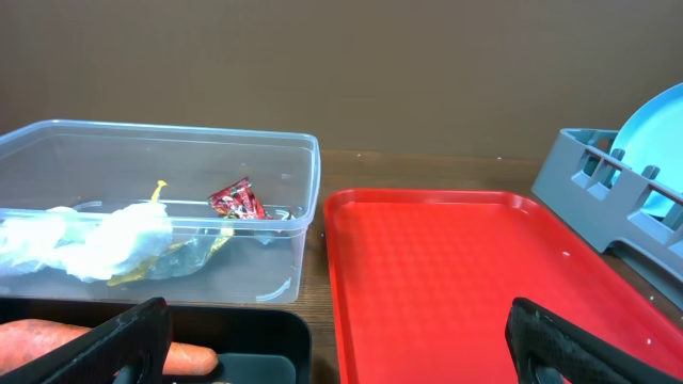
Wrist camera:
The end effector reaches the carrot with its fingertips after moving 0.201 meters to the left, 0.110 meters down and 0.088 meters forward.
From the hand camera's perspective, the black tray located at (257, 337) is offset from the gripper centerline by 0.140 meters down.
Compared with the fingertips, the black tray sits off to the side by 0.063 meters to the left.
The red wrapper lies to the gripper's left.
